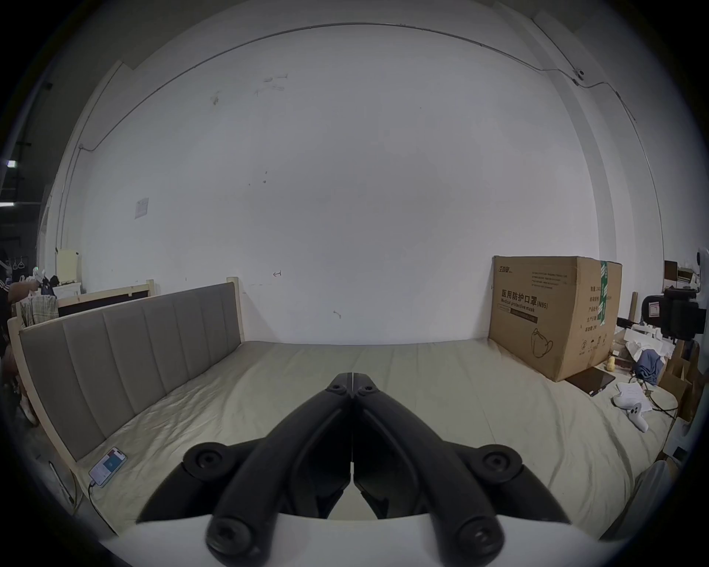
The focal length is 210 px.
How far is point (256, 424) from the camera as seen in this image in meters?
0.465

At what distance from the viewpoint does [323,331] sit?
1146 mm

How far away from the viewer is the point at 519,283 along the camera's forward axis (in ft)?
2.763

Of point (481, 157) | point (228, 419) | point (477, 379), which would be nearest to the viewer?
point (228, 419)

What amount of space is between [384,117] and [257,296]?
132.6 cm

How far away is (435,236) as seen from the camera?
3.536 feet

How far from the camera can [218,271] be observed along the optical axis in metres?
1.125

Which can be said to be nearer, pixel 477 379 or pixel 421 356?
pixel 477 379

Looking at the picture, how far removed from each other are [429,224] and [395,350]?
69.5 centimetres

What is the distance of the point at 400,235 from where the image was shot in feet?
3.555

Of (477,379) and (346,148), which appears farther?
(346,148)

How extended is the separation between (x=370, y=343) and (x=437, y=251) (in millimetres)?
633

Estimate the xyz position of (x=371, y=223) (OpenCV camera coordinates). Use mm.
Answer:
(87, -325, 1081)

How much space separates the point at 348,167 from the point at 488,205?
85.6 cm

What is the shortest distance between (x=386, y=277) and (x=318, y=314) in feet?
1.392

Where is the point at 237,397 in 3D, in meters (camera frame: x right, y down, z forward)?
(-0.402, 0.386, 0.581)

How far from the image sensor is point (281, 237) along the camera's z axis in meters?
1.099

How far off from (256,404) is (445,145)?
156.7cm

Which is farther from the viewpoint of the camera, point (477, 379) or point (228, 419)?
point (477, 379)

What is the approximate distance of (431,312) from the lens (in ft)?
3.680

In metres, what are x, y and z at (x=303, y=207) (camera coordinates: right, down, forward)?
(-0.280, -0.423, 1.079)

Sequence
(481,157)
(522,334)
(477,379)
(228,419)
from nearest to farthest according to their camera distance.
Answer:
(228,419) → (477,379) → (522,334) → (481,157)

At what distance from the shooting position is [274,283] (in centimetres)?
112.6
